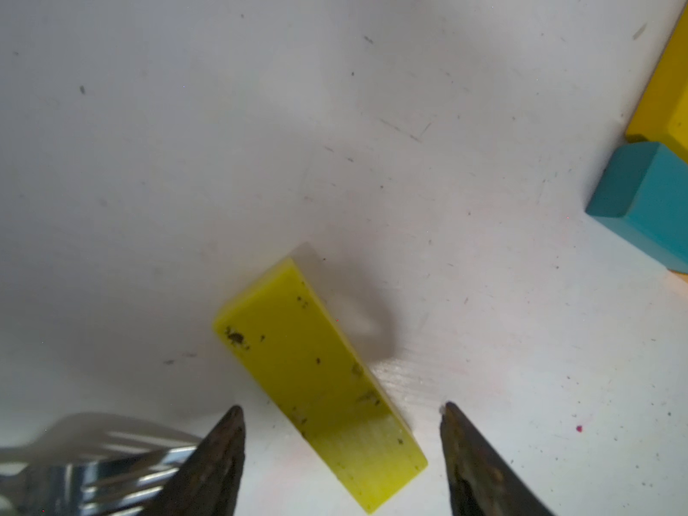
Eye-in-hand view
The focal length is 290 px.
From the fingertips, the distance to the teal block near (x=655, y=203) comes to 13.8 cm.
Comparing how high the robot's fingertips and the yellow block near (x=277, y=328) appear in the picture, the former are lower.
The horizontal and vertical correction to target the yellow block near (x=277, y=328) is 1.8 cm to the left and 3.1 cm up.
